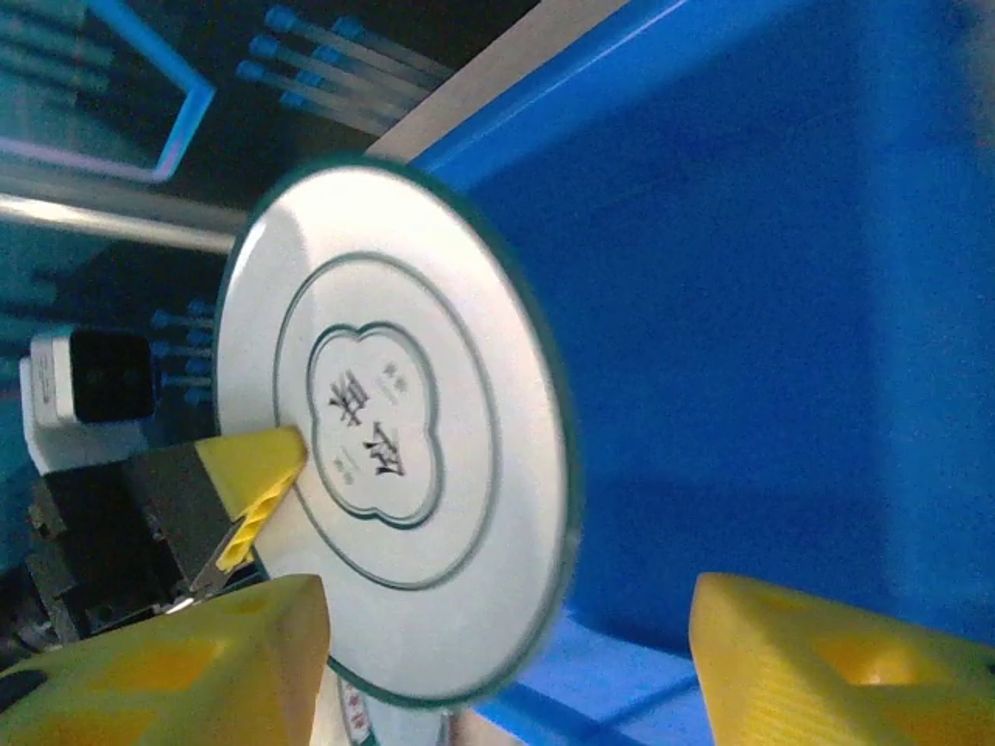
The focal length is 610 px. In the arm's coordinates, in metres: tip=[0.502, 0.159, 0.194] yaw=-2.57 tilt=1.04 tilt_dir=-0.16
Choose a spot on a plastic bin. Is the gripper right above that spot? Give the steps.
Plastic bin: pixel (737, 190)
Where the gripper would land: (921, 531)
Gap right in the image ≈ -0.050 m
Gap up in the image ≈ 0.136 m
Image right, in the arm's axes = (cos(yaw), sin(yaw)) = (cos(-2.57), sin(-2.57)) = (-0.841, -0.541)
Image up, in the arm's axes = (-sin(yaw), cos(yaw)) = (0.541, -0.841)
Move = gap right × image right + gap up × image up = -0.050 × (-0.841, -0.541) + 0.136 × (0.541, -0.841) = (0.116, -0.087) m
New position = tip + move = (0.502, 0.159) + (0.116, -0.087) = (0.618, 0.072) m
Distance to move = √(0.116² + (-0.087)²) = 0.145 m
Lined up (within 0.02 m)? 0.145 ≥ 0.02, so no
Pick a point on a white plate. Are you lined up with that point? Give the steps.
White plate: pixel (378, 330)
Where the gripper would land: (921, 531)
Gap right in the image ≈ -0.105 m
Gap up in the image ≈ 0.068 m
Image right, in the arm's axes = (cos(yaw), sin(yaw)) = (cos(-2.57), sin(-2.57)) = (-0.841, -0.541)
Image up, in the arm's axes = (-sin(yaw), cos(yaw)) = (0.541, -0.841)
Move = gap right × image right + gap up × image up = -0.105 × (-0.841, -0.541) + 0.068 × (0.541, -0.841) = (0.125, 0.000) m
New position = tip + move = (0.502, 0.159) + (0.125, 0.000) = (0.627, 0.159) m
Distance to move = √(0.125² + 0.000²) = 0.125 m
Lined up (within 0.02 m)? 0.125 ≥ 0.02, so no
